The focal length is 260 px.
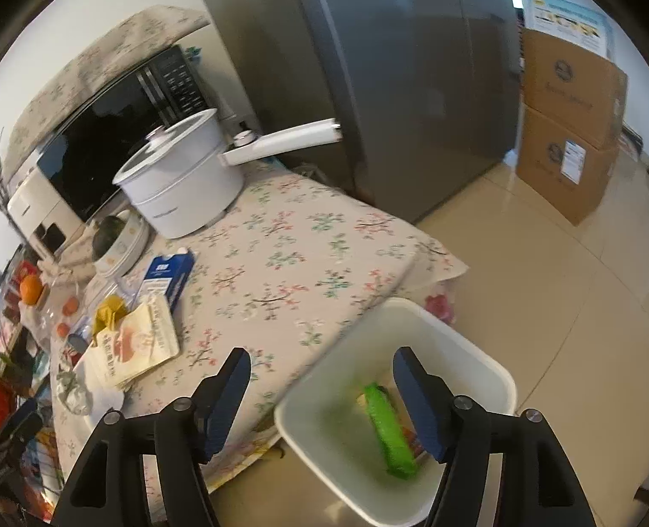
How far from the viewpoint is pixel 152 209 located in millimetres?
387

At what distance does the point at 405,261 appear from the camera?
0.970 ft

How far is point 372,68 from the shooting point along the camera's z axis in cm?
36.2

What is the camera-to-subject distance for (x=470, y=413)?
0.206ft

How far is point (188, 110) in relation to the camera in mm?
490

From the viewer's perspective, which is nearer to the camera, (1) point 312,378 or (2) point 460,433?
(2) point 460,433

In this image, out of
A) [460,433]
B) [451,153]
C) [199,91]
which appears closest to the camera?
[460,433]

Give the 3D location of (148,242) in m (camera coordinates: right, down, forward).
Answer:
(-0.401, -0.057, 0.503)

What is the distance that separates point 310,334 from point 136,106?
0.629 meters

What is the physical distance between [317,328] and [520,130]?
1146mm

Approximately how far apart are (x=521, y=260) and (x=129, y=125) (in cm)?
105.6

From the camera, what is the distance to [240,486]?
0.406 meters

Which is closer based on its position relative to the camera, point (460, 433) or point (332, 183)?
point (460, 433)

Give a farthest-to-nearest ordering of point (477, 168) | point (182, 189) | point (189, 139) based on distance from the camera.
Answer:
point (477, 168), point (182, 189), point (189, 139)

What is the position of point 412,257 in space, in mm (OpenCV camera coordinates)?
(104, -7, 298)

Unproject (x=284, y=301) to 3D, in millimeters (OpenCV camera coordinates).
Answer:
(-47, 44, 303)

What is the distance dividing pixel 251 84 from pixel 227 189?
1.667 ft

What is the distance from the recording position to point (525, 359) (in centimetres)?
42.9

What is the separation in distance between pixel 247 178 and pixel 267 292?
1.076 ft

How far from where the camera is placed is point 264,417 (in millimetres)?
251

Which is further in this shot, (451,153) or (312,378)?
(451,153)

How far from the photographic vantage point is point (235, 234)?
41.7 cm

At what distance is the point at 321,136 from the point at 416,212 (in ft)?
1.306
